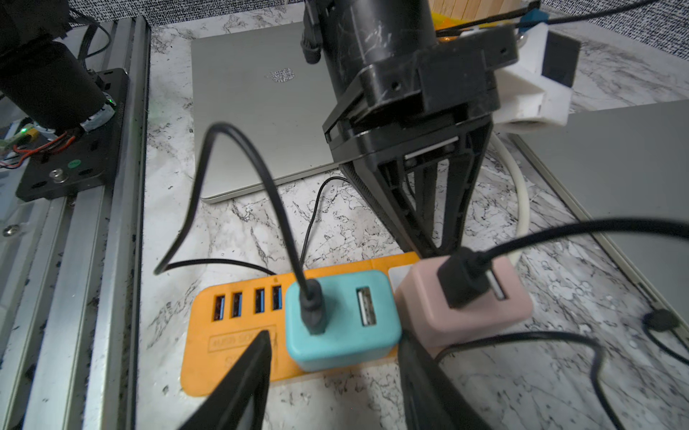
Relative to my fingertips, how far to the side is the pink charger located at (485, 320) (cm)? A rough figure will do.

Roughly 5 centimeters to the right.

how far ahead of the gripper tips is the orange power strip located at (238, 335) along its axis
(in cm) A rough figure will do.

About 2 centimeters.

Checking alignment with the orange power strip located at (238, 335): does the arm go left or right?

Left for the orange power strip located at (238, 335).

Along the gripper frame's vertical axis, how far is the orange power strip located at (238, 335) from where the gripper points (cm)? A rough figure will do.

It's 2 centimeters down in the gripper's frame.

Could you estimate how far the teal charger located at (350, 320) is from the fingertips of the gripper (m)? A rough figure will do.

0.02 meters away.

